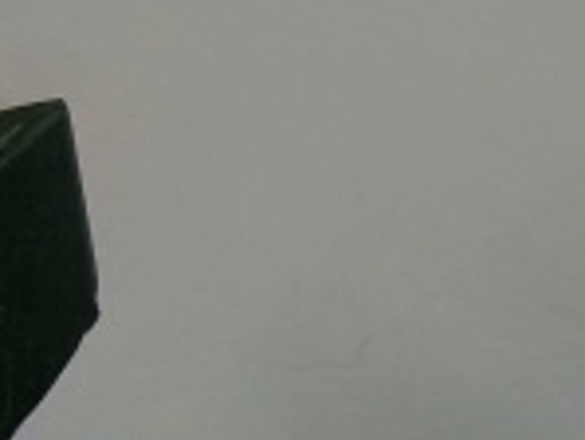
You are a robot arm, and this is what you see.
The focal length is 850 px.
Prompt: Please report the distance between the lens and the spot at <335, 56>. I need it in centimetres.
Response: 23.6 cm

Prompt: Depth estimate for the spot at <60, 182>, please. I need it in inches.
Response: 3.4 in

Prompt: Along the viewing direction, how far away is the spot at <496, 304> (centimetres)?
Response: 16.8 cm

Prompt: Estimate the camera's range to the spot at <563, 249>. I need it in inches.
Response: 6.9 in

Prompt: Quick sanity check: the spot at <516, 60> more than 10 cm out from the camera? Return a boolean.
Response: True

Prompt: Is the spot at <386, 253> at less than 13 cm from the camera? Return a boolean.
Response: False

